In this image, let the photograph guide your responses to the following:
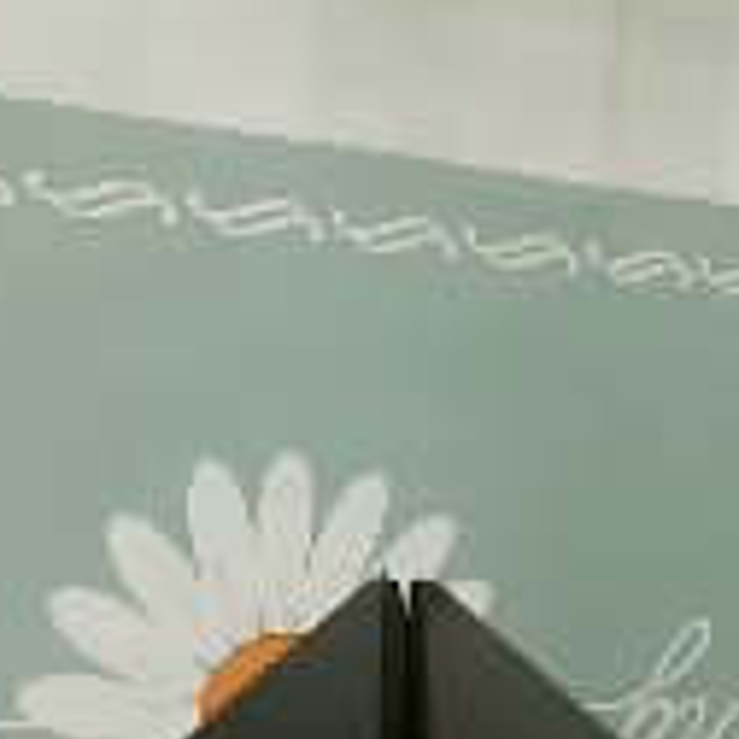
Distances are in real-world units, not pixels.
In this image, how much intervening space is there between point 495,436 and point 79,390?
10.1 cm

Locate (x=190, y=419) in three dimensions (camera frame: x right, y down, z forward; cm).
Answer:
(-4.0, 1.1, 31.4)

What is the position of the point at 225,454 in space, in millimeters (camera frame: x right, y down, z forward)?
(-32, 19, 318)

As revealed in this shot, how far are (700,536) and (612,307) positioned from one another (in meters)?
0.07

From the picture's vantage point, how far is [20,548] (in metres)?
0.30

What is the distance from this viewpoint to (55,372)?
11.93 inches

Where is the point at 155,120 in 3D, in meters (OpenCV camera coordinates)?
(-0.046, -0.054, 0.310)

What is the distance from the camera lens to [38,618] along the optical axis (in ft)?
0.99

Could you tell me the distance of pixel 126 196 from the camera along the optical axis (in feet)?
1.01

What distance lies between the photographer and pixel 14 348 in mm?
300

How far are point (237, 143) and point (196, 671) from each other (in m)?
0.12

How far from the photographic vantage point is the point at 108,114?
306 mm

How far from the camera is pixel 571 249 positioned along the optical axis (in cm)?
35.1

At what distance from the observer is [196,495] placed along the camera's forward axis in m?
0.32

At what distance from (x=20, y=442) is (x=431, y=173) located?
11.3 cm

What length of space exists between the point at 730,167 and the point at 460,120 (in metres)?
0.08

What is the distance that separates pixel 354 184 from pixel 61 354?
7.8cm

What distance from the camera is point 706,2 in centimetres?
36.3
